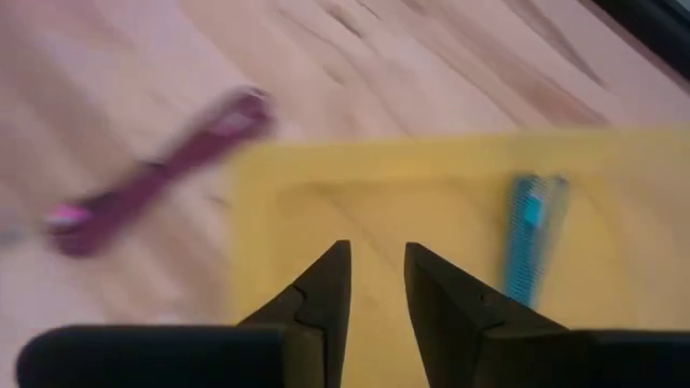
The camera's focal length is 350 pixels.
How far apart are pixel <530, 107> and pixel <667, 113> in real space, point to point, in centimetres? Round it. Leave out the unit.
9
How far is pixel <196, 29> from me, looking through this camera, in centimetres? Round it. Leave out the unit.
25
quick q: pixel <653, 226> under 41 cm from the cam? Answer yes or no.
yes
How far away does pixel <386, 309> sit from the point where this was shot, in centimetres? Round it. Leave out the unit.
22
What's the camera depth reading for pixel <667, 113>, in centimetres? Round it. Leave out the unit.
23
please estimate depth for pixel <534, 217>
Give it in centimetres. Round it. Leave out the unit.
22
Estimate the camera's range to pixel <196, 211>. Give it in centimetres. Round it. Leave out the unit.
23
